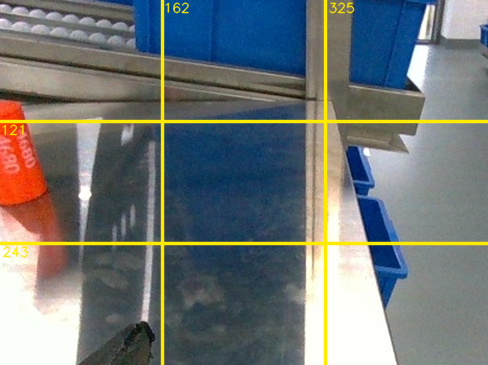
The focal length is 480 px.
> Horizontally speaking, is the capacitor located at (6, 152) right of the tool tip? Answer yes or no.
No
